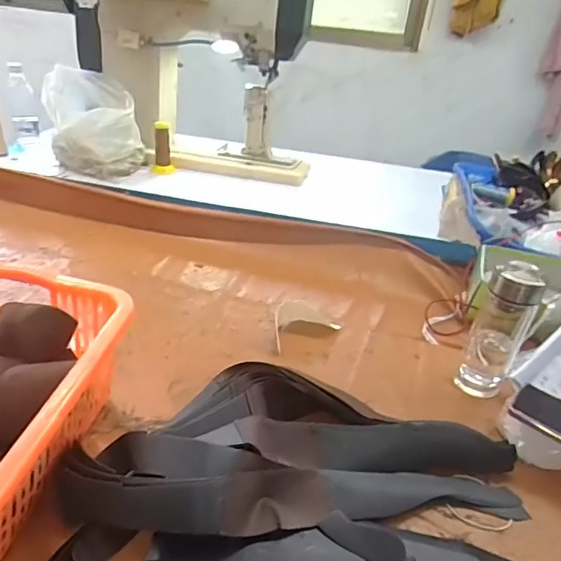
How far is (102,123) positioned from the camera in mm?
1140

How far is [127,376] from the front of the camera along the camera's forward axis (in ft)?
2.303

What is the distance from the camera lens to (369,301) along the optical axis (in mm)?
991

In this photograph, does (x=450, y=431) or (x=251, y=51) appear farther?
(x=251, y=51)

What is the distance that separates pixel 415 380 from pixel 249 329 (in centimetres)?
27.8

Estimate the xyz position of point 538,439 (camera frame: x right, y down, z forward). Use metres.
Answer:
(0.319, 0.198, 0.608)

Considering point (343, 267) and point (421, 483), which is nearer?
point (421, 483)

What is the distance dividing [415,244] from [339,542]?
2.436 ft

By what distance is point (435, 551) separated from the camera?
48.4cm

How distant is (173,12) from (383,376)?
0.991m

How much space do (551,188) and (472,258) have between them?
2.218ft

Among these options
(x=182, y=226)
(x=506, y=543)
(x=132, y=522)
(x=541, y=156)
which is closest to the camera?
(x=132, y=522)

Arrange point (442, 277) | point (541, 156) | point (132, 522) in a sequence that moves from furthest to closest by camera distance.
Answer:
point (541, 156) > point (442, 277) > point (132, 522)

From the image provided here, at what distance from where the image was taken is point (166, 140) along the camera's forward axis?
122.4 centimetres

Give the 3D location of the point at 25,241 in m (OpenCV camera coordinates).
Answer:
(-0.541, -0.079, 1.048)

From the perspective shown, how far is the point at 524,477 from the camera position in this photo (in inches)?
23.74

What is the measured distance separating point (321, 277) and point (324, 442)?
53.3cm

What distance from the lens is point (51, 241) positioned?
3.508 ft

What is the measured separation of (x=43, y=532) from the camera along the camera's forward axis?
0.473 metres

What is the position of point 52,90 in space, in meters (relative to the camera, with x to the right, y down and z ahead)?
(-0.513, -0.422, 1.142)

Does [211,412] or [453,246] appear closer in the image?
[211,412]

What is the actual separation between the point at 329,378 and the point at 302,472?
227 mm

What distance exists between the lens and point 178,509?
46.2cm
